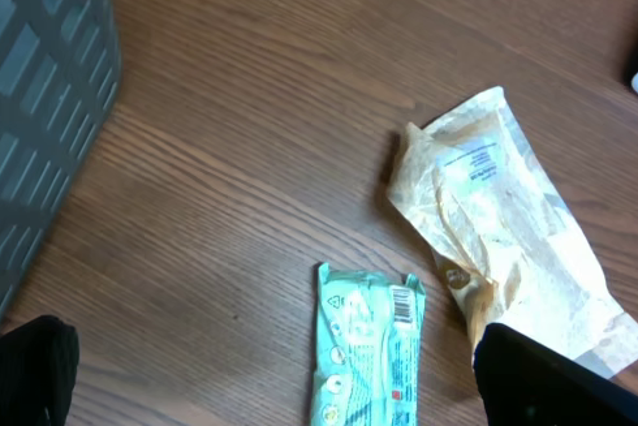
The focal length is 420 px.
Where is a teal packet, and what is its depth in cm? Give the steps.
Location: (369, 321)
Opposite edges: (317, 344), (420, 349)
Size in pixels = sqrt((420 - 317)^2 + (349 - 344)^2) = 103 px
True size: about 7.1 cm
Depth = focal length * true size / size in pixels = 420 * 7.1 / 103 = 29.0 cm
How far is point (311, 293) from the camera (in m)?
0.315
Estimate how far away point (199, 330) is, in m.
0.302
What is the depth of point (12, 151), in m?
0.184
